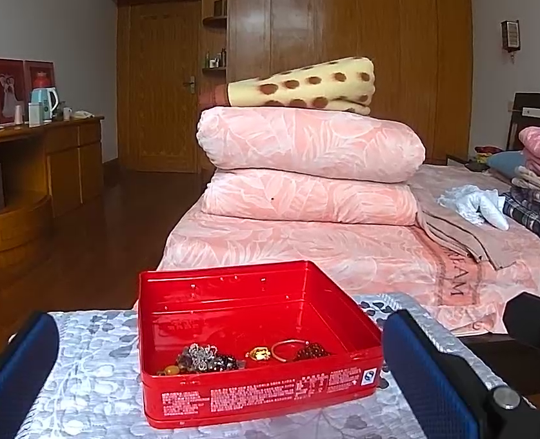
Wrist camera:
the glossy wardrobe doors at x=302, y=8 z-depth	3.211 m
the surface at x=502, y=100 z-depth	2.756 m
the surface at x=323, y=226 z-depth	1.114 m
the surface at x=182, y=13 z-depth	3.724 m
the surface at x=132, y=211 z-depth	2.652 m
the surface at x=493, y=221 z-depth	1.155 m
